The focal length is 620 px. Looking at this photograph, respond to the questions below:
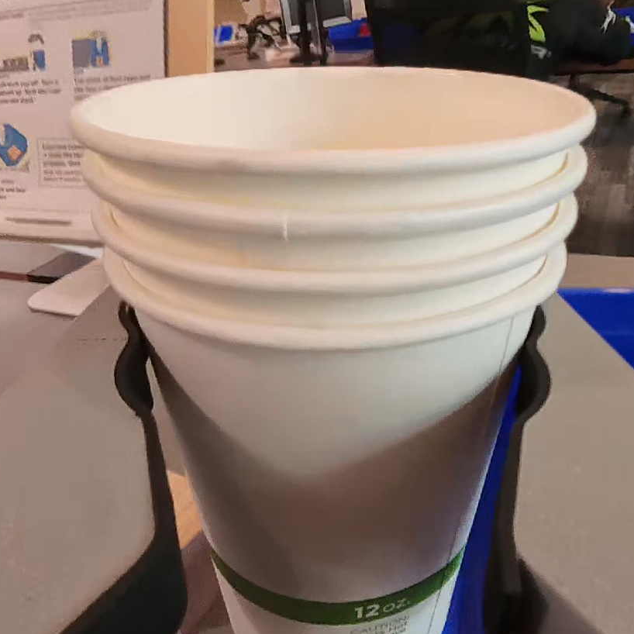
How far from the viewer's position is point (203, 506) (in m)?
0.128

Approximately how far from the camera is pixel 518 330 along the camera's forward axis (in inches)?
3.92

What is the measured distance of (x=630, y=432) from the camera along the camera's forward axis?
3.44 inches

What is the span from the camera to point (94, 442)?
3.44 inches

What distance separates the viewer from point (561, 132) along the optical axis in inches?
3.18

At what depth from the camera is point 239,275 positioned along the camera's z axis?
81 millimetres

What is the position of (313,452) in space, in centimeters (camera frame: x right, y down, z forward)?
(0.0, 2.2, 10.0)

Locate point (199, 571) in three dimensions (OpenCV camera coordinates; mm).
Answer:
(-57, 127, 306)

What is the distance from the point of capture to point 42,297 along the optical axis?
2.290 feet

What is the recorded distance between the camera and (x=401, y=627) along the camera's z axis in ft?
0.441

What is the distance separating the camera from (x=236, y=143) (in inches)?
5.44
